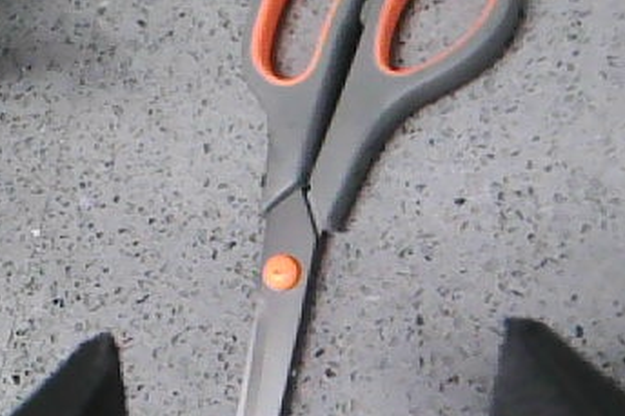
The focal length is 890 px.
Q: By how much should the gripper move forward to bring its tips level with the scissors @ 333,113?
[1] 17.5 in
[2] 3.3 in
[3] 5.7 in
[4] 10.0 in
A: [3] 5.7 in
